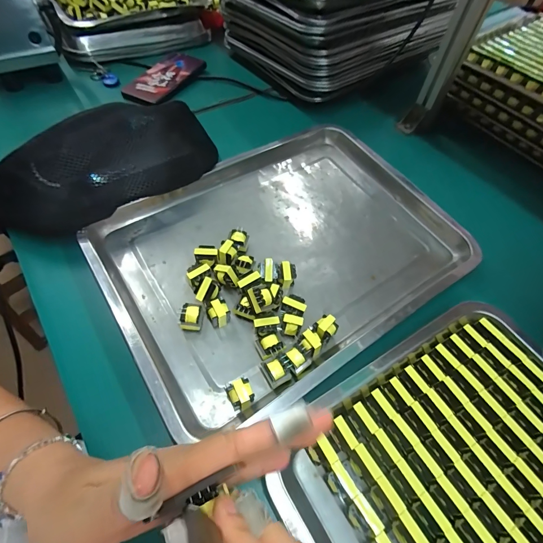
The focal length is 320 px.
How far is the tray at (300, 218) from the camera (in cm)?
37.3
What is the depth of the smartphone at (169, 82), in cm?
54.8
